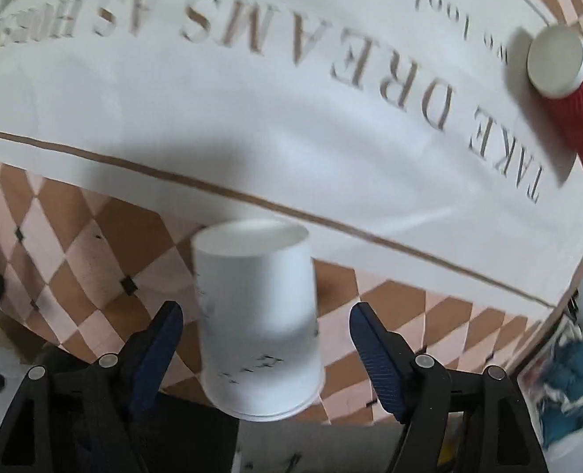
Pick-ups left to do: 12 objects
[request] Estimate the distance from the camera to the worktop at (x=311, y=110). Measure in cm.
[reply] Roughly 13.3 centimeters from the viewpoint.
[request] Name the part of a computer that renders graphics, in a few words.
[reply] The graphics processing unit (GPU)
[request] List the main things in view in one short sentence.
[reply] A pale cylinder, two dark gripper fingers, a diamond-patterned surface with a lettered white band, and a red and white object are in view.
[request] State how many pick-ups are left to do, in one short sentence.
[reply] There are 12 objects left to pick up.
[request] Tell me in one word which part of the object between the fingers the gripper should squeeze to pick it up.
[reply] Sides
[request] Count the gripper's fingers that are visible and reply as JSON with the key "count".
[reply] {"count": 2}
